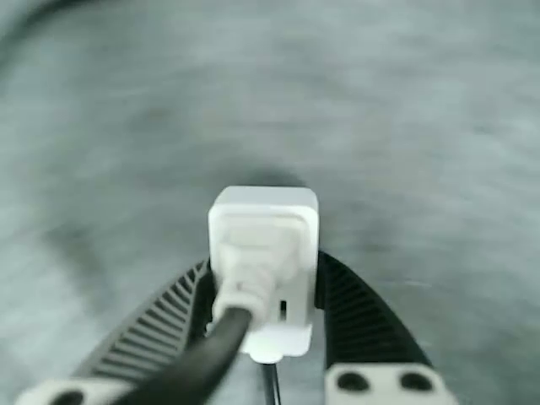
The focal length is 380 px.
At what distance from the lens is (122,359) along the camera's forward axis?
0.084m

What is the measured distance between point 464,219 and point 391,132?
0.122ft

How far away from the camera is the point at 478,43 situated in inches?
3.77

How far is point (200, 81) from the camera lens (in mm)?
109

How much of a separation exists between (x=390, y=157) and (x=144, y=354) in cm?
8.2

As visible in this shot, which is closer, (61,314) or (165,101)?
(165,101)

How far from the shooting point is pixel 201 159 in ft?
0.379

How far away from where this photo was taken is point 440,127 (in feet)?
0.343

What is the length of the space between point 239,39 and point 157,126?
35mm

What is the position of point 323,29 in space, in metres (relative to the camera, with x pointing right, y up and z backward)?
(0.015, 0.046, -0.100)

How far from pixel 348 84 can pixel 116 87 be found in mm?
67

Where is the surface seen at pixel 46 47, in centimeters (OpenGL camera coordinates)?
(-6.3, 4.5, -10.9)

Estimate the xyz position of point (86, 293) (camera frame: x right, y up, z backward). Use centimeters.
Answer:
(-6.6, -3.2, -14.0)

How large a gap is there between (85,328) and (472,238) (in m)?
0.141

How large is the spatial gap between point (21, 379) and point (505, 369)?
193 mm

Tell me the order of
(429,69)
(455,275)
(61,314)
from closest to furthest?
(429,69)
(455,275)
(61,314)

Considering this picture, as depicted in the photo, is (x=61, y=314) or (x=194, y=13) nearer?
(x=194, y=13)

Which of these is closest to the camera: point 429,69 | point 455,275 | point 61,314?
point 429,69

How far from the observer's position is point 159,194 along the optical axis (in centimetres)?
12.1

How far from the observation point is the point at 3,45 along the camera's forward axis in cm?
10.6

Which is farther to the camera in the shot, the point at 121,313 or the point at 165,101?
the point at 121,313

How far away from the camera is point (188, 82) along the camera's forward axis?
109 millimetres

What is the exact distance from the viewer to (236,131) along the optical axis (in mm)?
112
